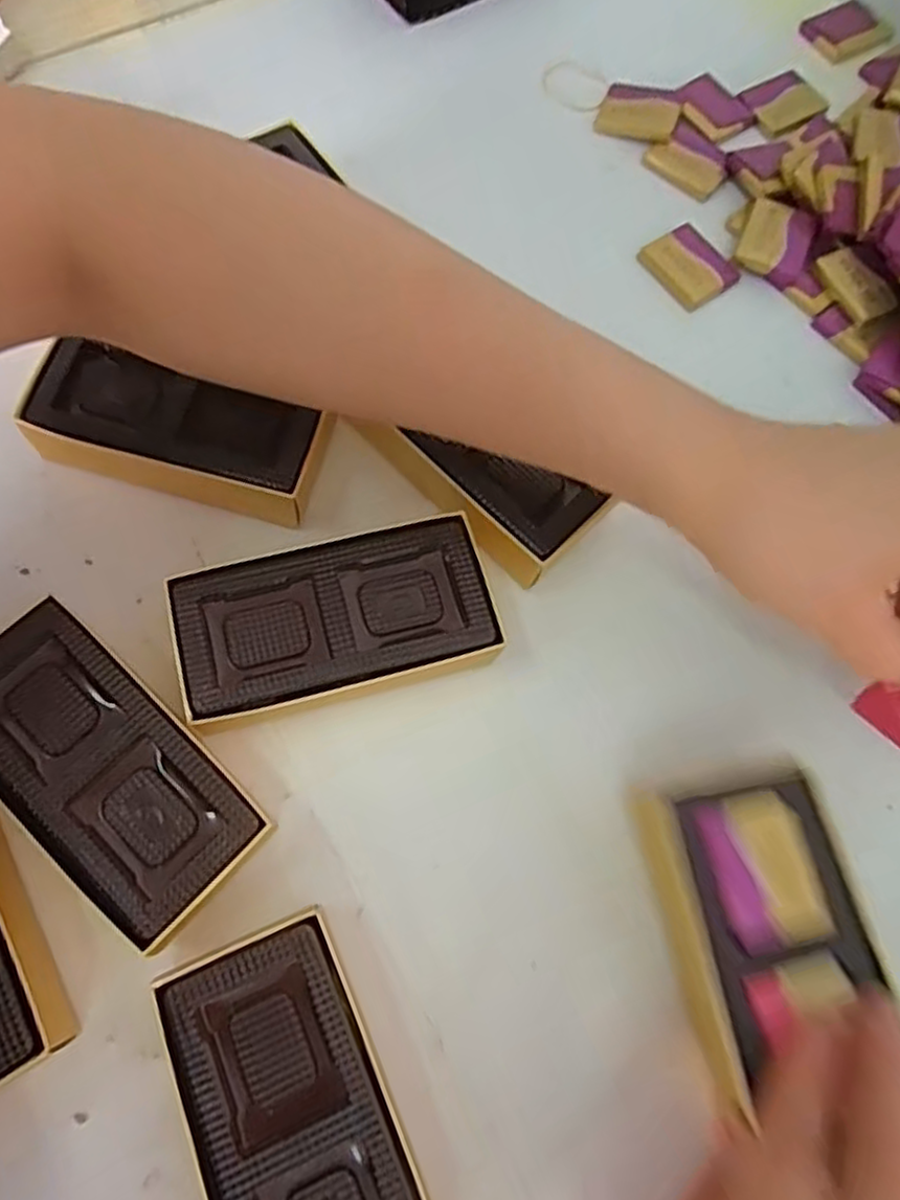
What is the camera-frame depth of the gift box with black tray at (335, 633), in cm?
27.7
